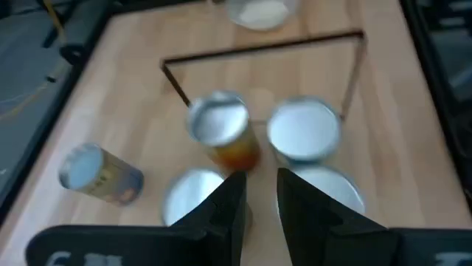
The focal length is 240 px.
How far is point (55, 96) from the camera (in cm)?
54.2
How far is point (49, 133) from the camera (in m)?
0.508
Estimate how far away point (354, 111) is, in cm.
37.2
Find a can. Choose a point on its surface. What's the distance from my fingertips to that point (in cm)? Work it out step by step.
Where the fingertips would meet: at (260, 177), depth ≈ 11.0 cm
Can: at (96, 174), depth ≈ 30.8 cm
Ahead = object depth − fingertip depth = 30.8 − 11.0 = 19.8 cm
Right of the fingertips ≈ -19.4 cm
Down from the fingertips ≈ 3.1 cm
Total distance = √(ahead² + right² + down²) = √(19.8² + (-19.4)² + 3.1²) = 27.9 cm
